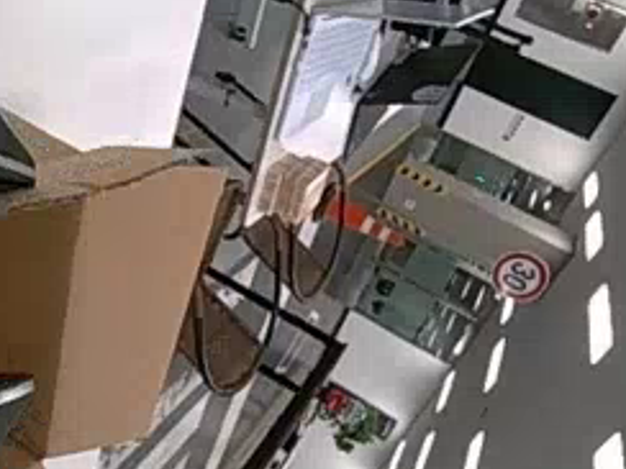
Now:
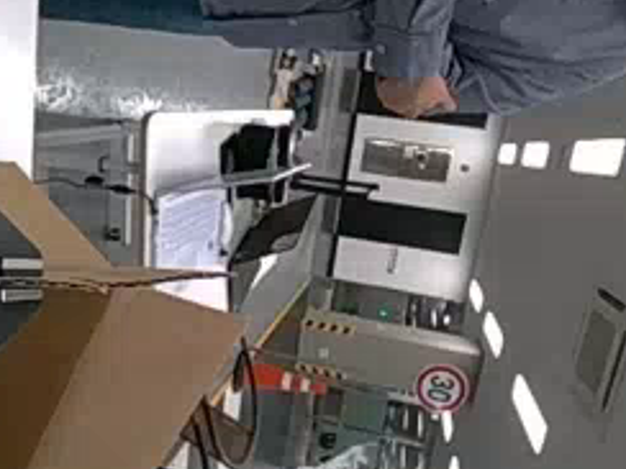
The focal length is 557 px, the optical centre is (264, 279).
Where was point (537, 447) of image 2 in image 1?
[594, 358]
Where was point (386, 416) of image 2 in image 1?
[448, 281]
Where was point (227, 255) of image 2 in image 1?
[360, 92]
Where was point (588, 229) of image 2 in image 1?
out of view
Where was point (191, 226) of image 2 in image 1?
[337, 55]
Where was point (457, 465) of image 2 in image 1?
[503, 347]
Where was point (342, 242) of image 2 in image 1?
[465, 92]
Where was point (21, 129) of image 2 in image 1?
out of view
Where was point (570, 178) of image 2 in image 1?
out of view
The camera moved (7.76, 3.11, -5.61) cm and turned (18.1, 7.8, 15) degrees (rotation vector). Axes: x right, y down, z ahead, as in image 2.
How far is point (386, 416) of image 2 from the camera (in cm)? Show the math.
Same point in image 1: (448, 281)
Lens distortion: small
Corrected for the turn = (448, 281) rotated by (-18.1, -7.8, -15) degrees = (390, 419)
Shift in x = 390 − 386 = 4 px, too small to triangulate
Estimated depth ≈ 1003.6 cm
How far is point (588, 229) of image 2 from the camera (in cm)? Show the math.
Same point in image 1: out of view, so can't triangulate
Estimated depth ≈ 457.3 cm
